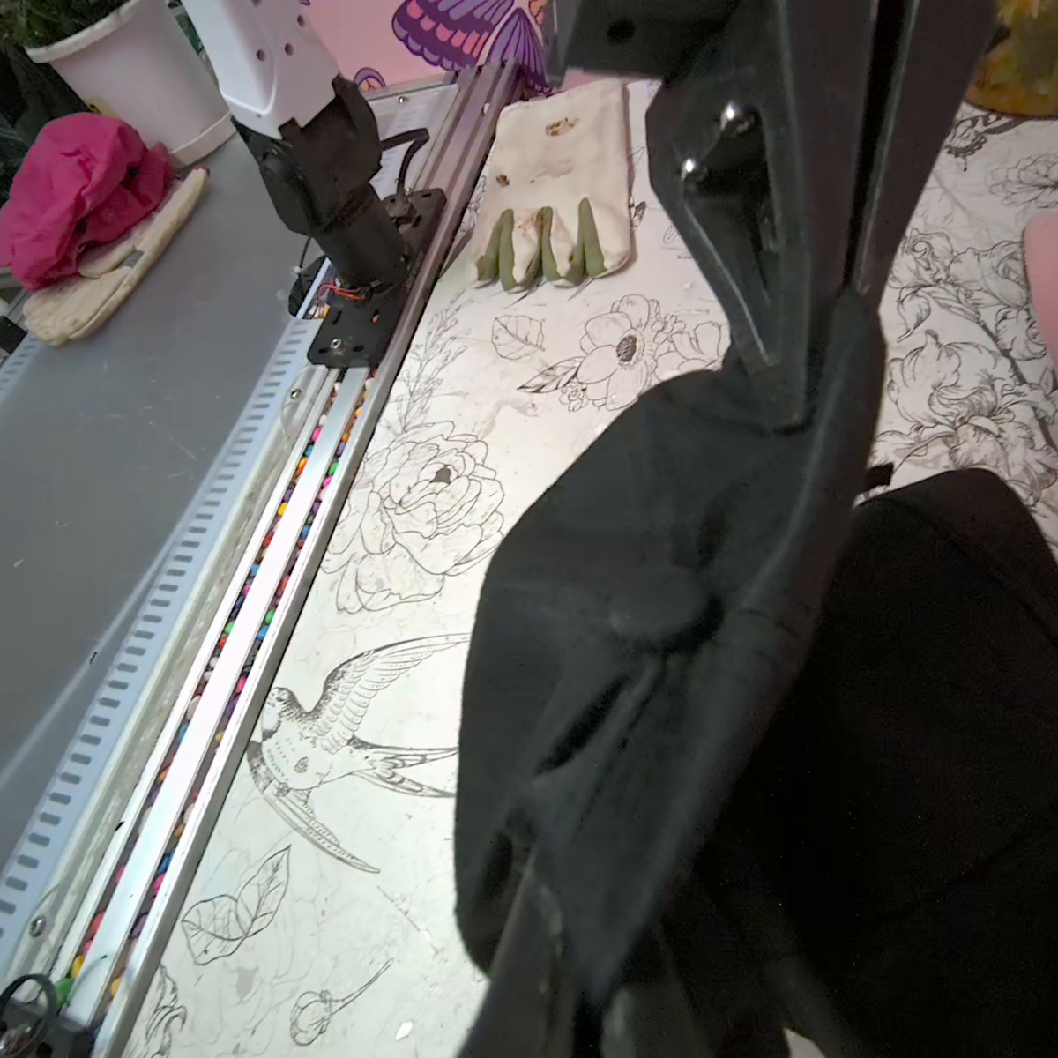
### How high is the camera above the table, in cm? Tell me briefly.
The camera is at 30.5 cm.

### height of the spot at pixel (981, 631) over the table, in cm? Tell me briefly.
Its height is 10.4 cm.

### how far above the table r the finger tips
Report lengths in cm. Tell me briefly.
I'd estimate 20.1 cm.

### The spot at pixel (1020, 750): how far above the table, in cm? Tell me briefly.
Its height is 10.9 cm.

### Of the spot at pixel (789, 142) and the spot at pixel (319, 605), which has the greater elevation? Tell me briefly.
The spot at pixel (789, 142) is higher.

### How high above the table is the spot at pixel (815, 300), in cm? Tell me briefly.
Its height is 20.9 cm.

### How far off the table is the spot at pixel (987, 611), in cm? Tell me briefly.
It's 10.2 cm up.

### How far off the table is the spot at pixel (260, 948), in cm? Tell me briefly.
Its height is 0.0 cm.

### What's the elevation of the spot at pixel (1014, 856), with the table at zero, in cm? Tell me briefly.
It's 11.2 cm up.

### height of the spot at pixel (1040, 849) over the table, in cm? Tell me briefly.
Its height is 11.1 cm.

